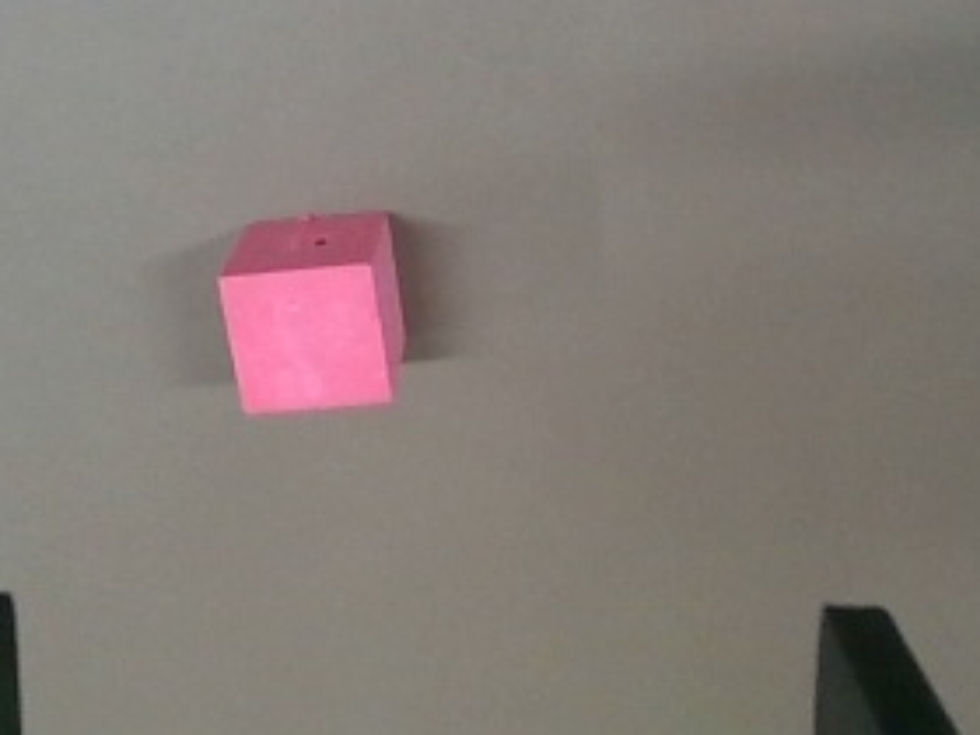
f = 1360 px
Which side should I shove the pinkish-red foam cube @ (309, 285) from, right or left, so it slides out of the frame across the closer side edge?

right

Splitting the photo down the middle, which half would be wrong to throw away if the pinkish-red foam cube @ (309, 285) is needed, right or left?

left

